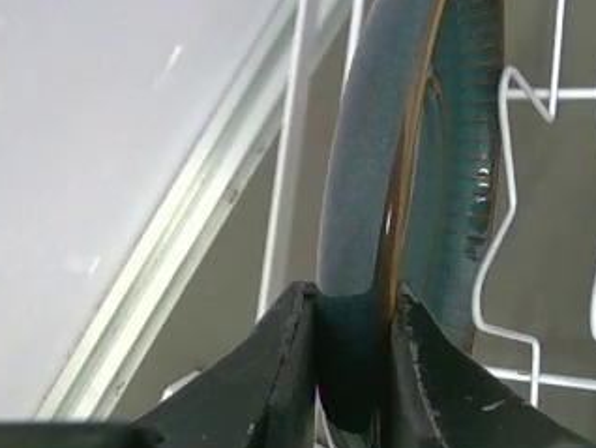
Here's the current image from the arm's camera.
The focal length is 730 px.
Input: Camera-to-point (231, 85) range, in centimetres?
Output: 41.9
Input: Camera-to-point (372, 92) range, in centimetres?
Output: 12.2
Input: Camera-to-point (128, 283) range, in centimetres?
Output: 42.8
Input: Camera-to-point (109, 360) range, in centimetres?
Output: 40.2
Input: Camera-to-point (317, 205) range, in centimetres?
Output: 33.6
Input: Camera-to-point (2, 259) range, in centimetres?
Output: 36.4
